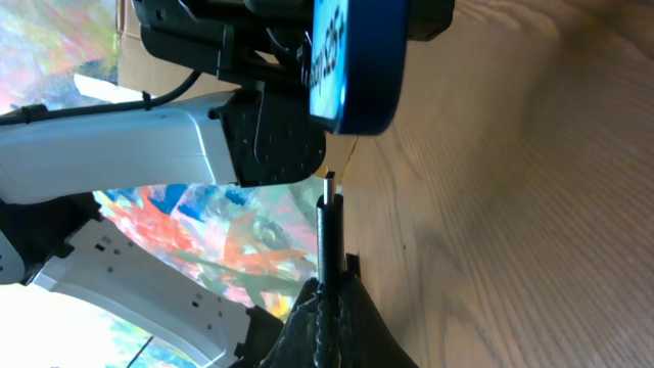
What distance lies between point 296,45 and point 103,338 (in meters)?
1.527

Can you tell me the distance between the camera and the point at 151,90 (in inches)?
32.12

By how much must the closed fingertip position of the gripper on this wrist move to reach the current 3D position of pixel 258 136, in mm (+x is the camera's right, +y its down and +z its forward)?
(-43, -65, 122)

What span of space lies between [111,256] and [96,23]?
70.2cm

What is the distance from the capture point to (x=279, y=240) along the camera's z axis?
1038 millimetres

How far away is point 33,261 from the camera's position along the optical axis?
0.264m

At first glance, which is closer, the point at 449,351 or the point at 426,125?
the point at 449,351

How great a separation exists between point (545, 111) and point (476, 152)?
0.075m

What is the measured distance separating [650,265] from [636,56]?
0.373ft

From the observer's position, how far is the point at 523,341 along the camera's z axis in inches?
7.71

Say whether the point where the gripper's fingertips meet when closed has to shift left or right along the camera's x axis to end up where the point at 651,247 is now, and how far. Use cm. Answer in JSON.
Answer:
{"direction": "right", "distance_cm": 14.6}

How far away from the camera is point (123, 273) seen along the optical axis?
0.987 ft

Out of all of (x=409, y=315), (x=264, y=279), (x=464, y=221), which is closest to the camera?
(x=464, y=221)

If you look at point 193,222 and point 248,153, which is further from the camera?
point 193,222

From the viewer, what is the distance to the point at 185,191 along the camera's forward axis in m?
0.968

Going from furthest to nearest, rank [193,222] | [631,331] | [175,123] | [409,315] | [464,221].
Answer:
1. [193,222]
2. [409,315]
3. [464,221]
4. [175,123]
5. [631,331]

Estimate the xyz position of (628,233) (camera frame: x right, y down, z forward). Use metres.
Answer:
(0.146, 0.025, 0.157)

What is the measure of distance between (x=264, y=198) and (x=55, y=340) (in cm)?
109.3

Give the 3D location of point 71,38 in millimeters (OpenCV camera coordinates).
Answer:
(-592, -337, 769)

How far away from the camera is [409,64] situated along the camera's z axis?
1.936 ft

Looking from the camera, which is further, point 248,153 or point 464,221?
point 464,221

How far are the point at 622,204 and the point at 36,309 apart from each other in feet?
5.470

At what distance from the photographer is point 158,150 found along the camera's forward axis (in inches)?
9.23

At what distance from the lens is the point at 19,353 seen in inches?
51.95

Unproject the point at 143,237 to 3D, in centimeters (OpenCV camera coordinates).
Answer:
(-58.0, 17.8, 106.1)

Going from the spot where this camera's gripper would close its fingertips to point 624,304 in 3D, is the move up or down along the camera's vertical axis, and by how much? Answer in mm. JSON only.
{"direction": "down", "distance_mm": 21}

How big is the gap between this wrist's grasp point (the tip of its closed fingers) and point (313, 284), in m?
0.012
